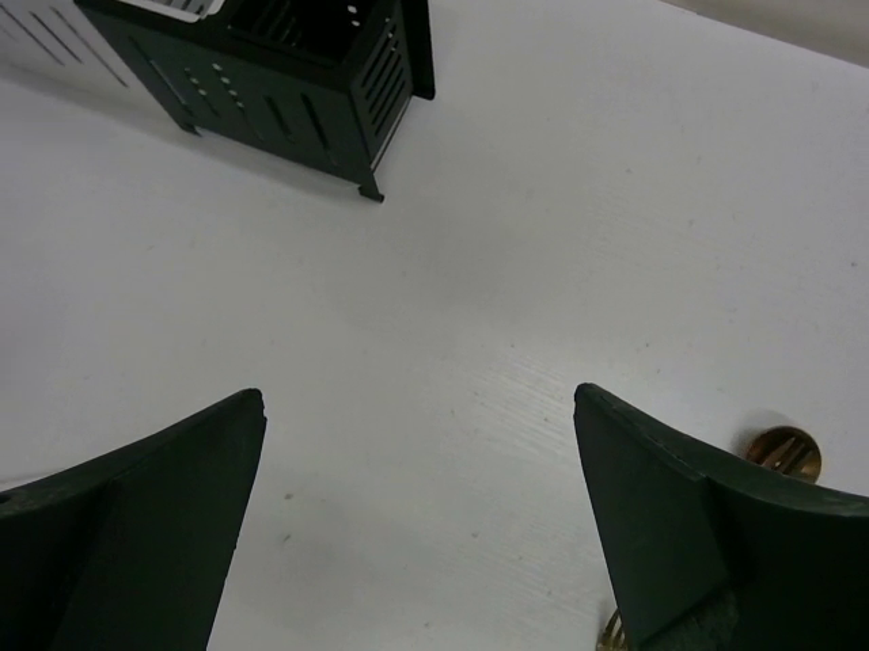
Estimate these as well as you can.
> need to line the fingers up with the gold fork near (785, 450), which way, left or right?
right
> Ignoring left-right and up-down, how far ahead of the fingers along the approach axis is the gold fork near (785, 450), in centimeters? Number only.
7.7
